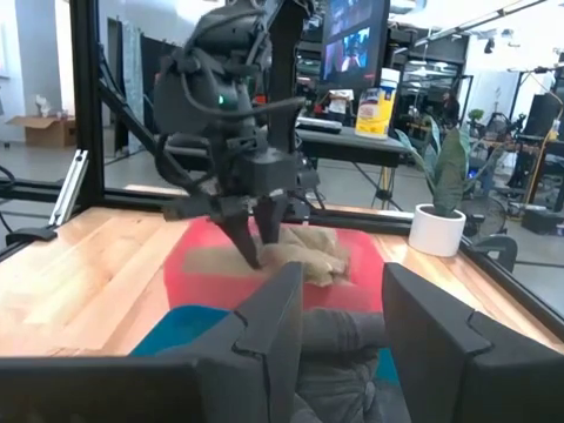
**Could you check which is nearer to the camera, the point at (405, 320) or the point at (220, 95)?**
The point at (405, 320) is nearer the lens.

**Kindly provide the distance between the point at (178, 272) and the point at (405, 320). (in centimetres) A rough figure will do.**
Close to 35 cm.

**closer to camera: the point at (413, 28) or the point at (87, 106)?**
Closer: the point at (87, 106)

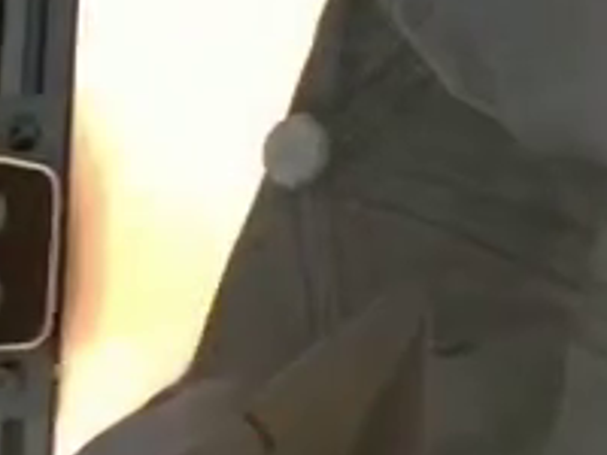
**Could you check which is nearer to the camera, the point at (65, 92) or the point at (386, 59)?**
The point at (386, 59) is nearer the lens.

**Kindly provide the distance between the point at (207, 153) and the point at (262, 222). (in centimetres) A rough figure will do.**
Close to 2 cm.

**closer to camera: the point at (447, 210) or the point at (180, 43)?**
Closer: the point at (447, 210)

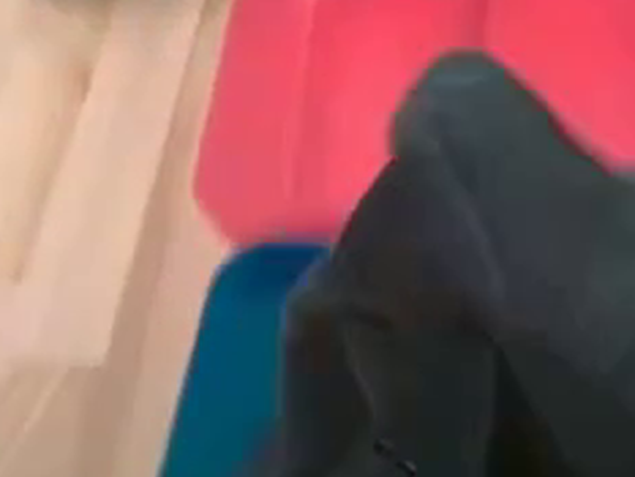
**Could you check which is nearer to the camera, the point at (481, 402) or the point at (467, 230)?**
The point at (481, 402) is nearer the lens.

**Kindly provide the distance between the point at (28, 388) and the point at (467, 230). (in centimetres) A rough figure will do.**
Close to 27 cm.

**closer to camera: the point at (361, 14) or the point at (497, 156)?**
Closer: the point at (497, 156)

